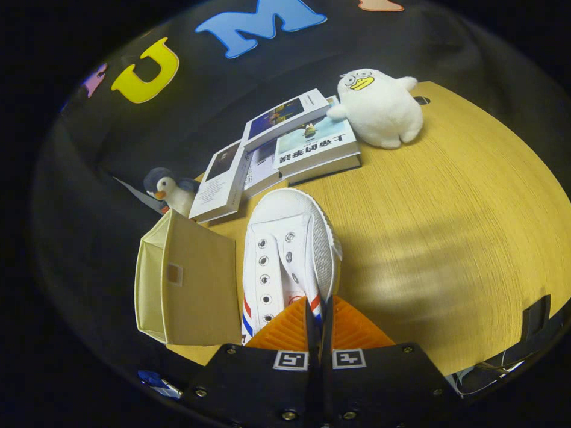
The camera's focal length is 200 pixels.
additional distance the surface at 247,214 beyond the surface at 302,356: 41.1 cm
